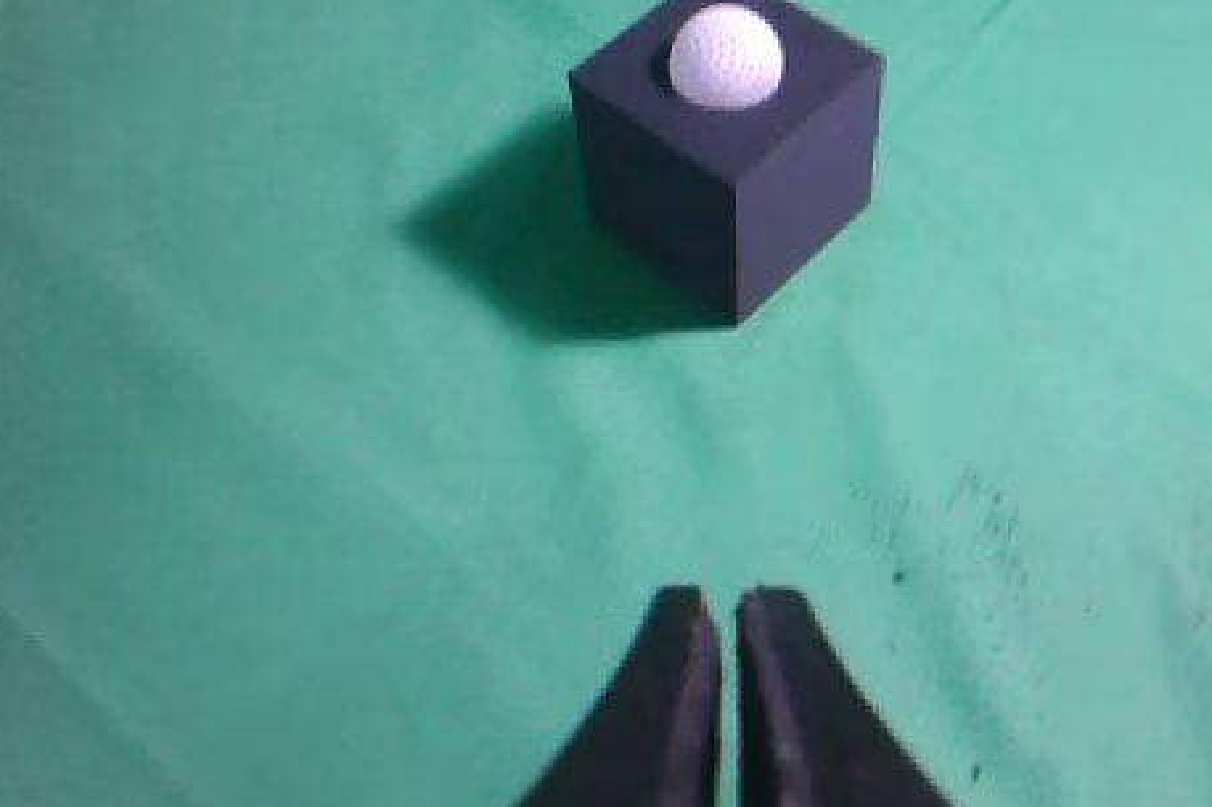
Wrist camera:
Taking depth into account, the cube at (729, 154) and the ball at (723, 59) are 3.5 cm apart.
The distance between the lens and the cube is 43.2 cm.
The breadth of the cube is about 11.7 cm.
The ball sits 44.2 cm from the camera.
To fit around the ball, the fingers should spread 4.0 cm.
